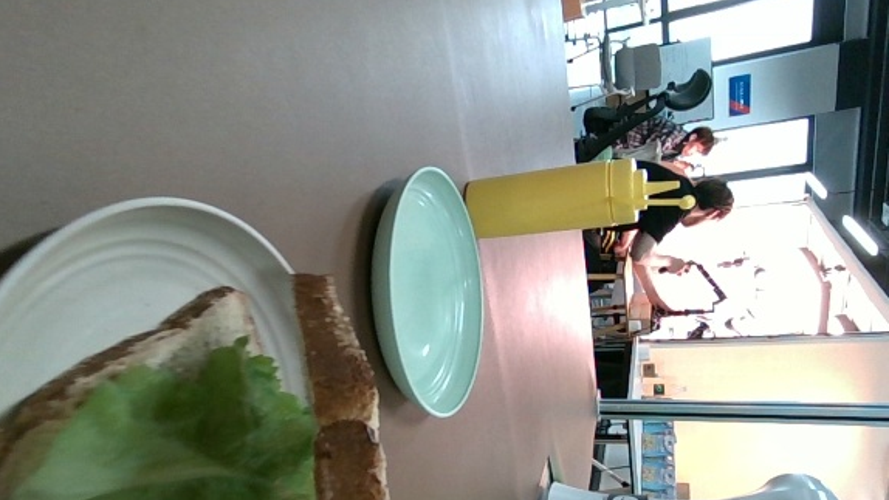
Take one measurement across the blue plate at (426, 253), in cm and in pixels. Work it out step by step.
True size ~ 19.7 cm
Edge pixels: (427, 167), (427, 410)
Size in pixels = 410 - 167 = 243 px
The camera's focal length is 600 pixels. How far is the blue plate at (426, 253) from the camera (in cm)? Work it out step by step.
Depth = focal length * true size / size in pixels = 600 * 19.7 / 243 = 48.6 cm
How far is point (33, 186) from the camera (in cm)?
21.2
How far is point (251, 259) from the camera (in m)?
0.288
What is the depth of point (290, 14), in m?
0.360
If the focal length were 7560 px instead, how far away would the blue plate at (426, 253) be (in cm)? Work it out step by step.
Depth = focal length * true size / size in pixels = 7560 * 19.7 / 243 = 612.9 cm
